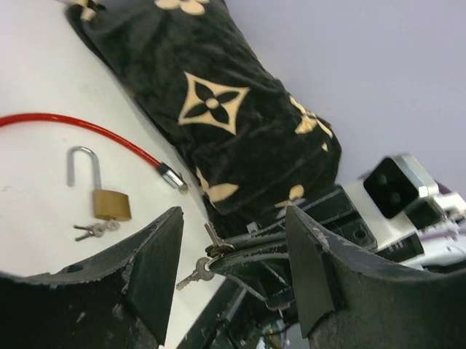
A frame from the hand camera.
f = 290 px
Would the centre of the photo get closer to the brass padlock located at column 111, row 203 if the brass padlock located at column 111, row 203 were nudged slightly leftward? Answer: no
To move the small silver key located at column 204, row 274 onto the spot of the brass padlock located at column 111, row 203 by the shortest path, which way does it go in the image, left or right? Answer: left
